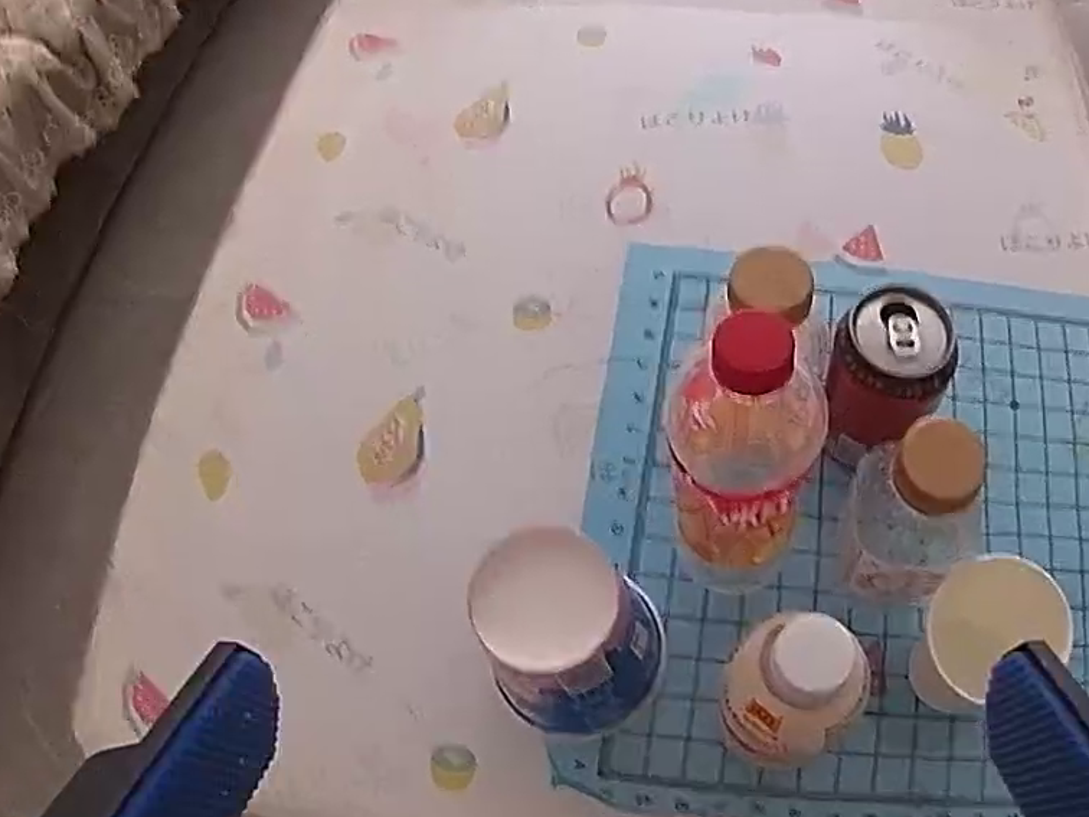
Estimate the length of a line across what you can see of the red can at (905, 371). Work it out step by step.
True size ~ 6.3 cm
Edges: (829, 357), (952, 381)
Size in pixels = sqrt((952 - 829)**2 + (381 - 357)**2) = 125 px
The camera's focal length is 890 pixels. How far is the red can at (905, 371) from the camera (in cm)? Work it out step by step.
Distance = focal length * true size / size in pixels = 890 * 6.3 / 125 = 44.9 cm
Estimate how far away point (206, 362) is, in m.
0.580
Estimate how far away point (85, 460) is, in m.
1.068
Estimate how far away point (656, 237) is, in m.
0.599
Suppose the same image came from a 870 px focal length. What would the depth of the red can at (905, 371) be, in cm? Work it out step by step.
Distance = focal length * true size / size in pixels = 870 * 6.3 / 125 = 43.8 cm
